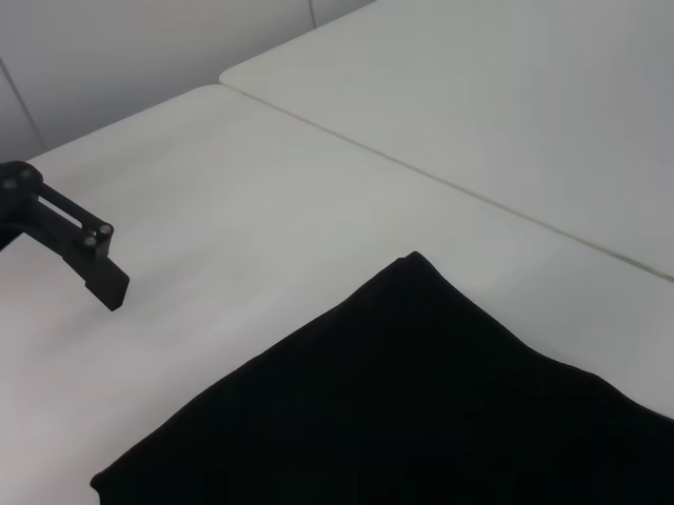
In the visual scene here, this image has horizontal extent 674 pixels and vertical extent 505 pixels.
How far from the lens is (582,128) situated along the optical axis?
1.790ft

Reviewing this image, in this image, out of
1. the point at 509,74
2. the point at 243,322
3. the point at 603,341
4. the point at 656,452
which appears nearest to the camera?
the point at 656,452

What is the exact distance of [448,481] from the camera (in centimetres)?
30.8

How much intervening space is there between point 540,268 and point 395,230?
0.112m

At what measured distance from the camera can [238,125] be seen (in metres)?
0.678

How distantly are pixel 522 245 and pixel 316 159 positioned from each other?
0.227 meters

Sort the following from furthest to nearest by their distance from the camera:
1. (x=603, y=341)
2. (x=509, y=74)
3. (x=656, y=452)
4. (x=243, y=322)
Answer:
1. (x=509, y=74)
2. (x=243, y=322)
3. (x=603, y=341)
4. (x=656, y=452)

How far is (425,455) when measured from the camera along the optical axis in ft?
1.056

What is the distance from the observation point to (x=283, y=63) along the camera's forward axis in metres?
0.796

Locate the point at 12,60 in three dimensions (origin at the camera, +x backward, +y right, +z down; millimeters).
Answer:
(-709, -365, -214)

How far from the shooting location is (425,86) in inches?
26.34

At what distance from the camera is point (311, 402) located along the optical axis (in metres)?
0.360

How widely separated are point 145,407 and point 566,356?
0.244m

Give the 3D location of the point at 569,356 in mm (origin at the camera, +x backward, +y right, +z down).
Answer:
(-357, 125, 57)

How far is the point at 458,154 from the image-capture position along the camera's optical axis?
1.804 ft

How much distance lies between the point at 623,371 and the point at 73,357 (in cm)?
33.9

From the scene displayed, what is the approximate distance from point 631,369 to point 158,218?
0.390 meters

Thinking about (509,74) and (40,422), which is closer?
(40,422)

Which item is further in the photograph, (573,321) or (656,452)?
(573,321)

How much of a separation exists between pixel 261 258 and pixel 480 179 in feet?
0.610

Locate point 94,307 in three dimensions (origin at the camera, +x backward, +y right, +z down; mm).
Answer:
(-467, -181, 39)

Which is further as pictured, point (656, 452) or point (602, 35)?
point (602, 35)

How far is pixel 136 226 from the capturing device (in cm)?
55.0
